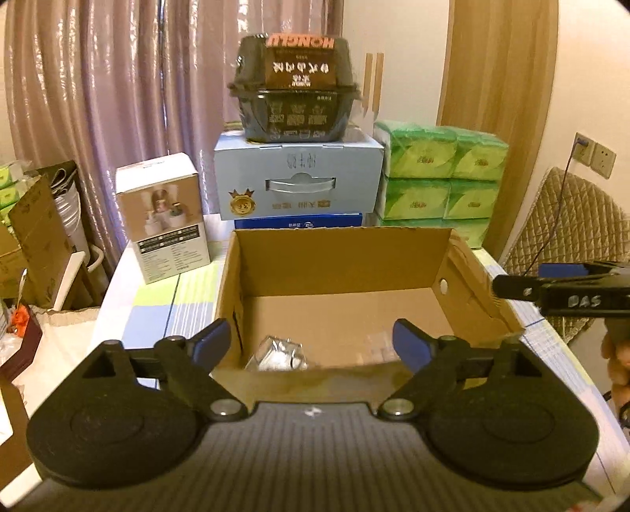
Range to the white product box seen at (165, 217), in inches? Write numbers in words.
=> Sixteen inches
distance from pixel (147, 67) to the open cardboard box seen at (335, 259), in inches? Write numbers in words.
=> Forty-nine inches
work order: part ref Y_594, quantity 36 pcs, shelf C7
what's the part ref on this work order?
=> Y_594
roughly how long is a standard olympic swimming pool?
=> 50 metres
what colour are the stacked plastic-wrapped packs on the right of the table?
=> green
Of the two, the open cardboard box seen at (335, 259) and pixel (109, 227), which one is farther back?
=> Pixel (109, 227)
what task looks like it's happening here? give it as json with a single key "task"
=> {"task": "putting items into or taking them out of a box on a table"}
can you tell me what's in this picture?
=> a gripper reaches toward an open cardboard box on a table, with other boxes, green packs and a dark food container behind it.
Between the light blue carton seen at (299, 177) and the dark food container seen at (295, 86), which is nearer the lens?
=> The dark food container
